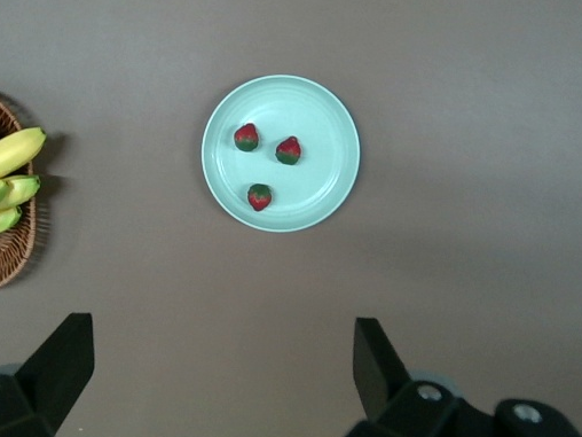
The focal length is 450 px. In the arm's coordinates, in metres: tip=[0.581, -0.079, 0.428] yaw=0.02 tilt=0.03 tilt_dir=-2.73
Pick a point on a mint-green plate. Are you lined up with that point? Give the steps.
Mint-green plate: at (285, 106)
Spot straight below the gripper: (253, 192)
Error right in the picture: about 0.043 m
Error up in the picture: about 0.108 m
Picture right, in the arm's axes = (cos(yaw), sin(yaw)) = (cos(0.02), sin(0.02)) = (1.000, 0.020)
Picture up, in the arm's axes = (-sin(yaw), cos(yaw)) = (-0.020, 1.000)
Move = error right * picture right + error up * picture up = 0.043 * (1.000, 0.020) + 0.108 * (-0.020, 1.000) = (0.041, 0.109) m
Goal = tip + move = (0.581, -0.079) + (0.041, 0.109) = (0.622, 0.030) m
Distance to move = sqrt(0.041^2 + 0.109^2) = 0.116 m
Lined up (within 0.02 m)? 0.116 >= 0.02, so no
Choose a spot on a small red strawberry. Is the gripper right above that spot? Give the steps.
Small red strawberry: at (260, 193)
Spot straight below the gripper: (253, 192)
Error right in the picture: about 0.009 m
Error up in the picture: about -0.001 m
Picture right, in the arm's axes = (cos(yaw), sin(yaw)) = (cos(0.02), sin(0.02)) = (1.000, 0.020)
Picture up, in the arm's axes = (-sin(yaw), cos(yaw)) = (-0.020, 1.000)
Move = error right * picture right + error up * picture up = 0.009 * (1.000, 0.020) + (-0.001) * (-0.020, 1.000) = (0.009, -0.001) m
Goal = tip + move = (0.581, -0.079) + (0.009, -0.001) = (0.590, -0.080) m
Distance to move = sqrt(0.009^2 + (-0.001)^2) = 0.009 m
Lined up (within 0.02 m)? 0.009 < 0.02, so yes
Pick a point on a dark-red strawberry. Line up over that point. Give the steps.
Dark-red strawberry: at (244, 135)
Spot straight below the gripper: (253, 192)
Error right in the picture: about -0.010 m
Error up in the picture: about 0.071 m
Picture right, in the arm's axes = (cos(yaw), sin(yaw)) = (cos(0.02), sin(0.02)) = (1.000, 0.020)
Picture up, in the arm's axes = (-sin(yaw), cos(yaw)) = (-0.020, 1.000)
Move = error right * picture right + error up * picture up = -0.010 * (1.000, 0.020) + 0.071 * (-0.020, 1.000) = (-0.011, 0.071) m
Goal = tip + move = (0.581, -0.079) + (-0.011, 0.071) = (0.570, -0.008) m
Distance to move = sqrt((-0.011)^2 + 0.071^2) = 0.072 m
Already lined up (within 0.02 m)? 0.072 >= 0.02, so no
